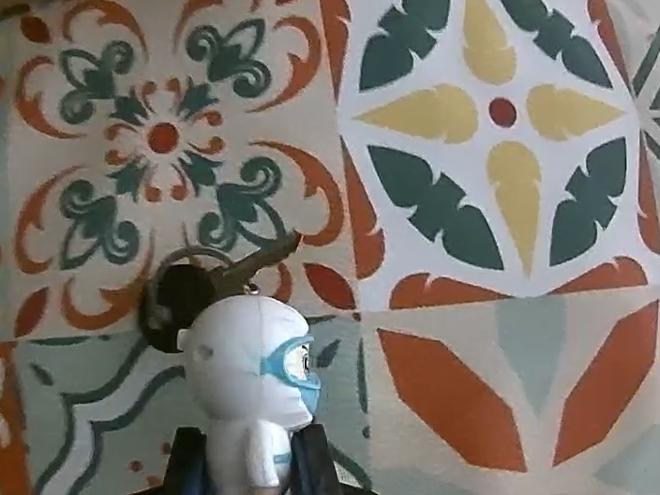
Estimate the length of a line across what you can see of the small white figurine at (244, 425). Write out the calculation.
Actual size: about 2.1 cm
Opposite edges: (206, 432), (314, 414)
Size in pixels = sqrt((314 - 206)^2 + (432 - 414)^2) = 109 px
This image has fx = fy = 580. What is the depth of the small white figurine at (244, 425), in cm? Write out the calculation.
Depth = focal length * actual size / size in pixels = 580 * 2.1 / 109 = 11.2 cm
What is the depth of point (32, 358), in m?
0.150
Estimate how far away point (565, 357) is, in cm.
13.6
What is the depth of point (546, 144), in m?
0.139
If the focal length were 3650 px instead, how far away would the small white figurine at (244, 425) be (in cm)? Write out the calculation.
Depth = focal length * actual size / size in pixels = 3650 * 2.1 / 109 = 70.3 cm
